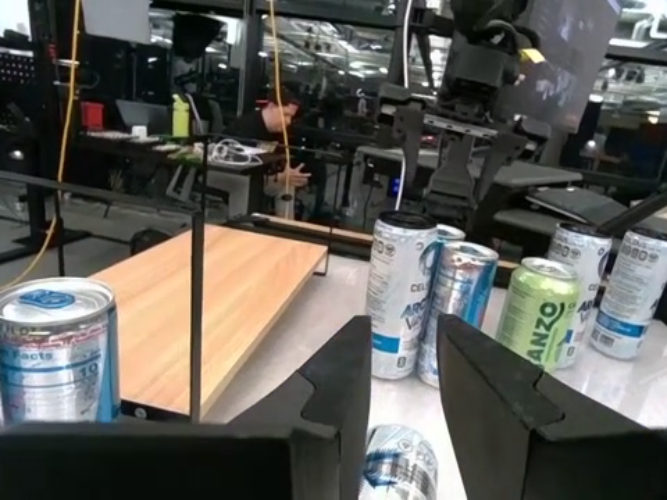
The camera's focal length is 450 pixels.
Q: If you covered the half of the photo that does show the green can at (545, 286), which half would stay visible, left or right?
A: Left
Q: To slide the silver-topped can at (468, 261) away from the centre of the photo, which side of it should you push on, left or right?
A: Left
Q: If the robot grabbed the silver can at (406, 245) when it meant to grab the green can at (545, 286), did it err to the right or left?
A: Left
